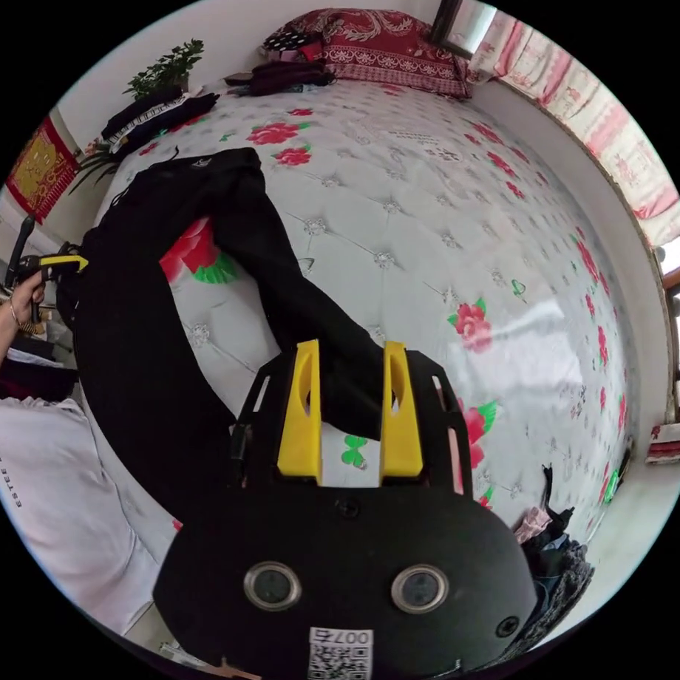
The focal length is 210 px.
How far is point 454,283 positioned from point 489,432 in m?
0.261

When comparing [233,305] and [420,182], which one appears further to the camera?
[420,182]

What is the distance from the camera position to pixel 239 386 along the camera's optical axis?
0.251 metres

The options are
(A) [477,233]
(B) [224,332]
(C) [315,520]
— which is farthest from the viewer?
(A) [477,233]

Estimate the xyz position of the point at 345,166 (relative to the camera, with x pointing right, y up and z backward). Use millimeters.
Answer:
(13, 376, -365)

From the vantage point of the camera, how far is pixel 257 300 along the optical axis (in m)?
0.277

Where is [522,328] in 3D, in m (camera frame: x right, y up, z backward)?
(0.371, 0.027, -0.329)

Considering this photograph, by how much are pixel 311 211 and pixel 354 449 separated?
0.383 meters

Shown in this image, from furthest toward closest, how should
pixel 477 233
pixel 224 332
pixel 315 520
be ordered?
pixel 477 233 > pixel 224 332 > pixel 315 520

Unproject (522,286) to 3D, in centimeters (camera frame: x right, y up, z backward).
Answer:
(40.3, 12.2, -35.1)

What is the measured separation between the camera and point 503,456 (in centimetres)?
27.5

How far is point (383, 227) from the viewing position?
33.2cm

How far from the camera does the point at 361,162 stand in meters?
0.375

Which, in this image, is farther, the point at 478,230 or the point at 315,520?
the point at 478,230

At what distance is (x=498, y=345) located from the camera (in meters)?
0.312

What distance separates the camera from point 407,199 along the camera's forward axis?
358mm

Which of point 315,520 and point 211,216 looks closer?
point 315,520

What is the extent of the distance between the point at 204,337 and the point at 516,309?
0.557 metres

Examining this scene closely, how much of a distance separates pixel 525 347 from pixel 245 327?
504mm

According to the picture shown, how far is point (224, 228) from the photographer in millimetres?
277

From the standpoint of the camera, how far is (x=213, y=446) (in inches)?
8.88

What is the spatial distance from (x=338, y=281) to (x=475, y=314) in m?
0.240

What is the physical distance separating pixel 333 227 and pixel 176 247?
28.3 cm
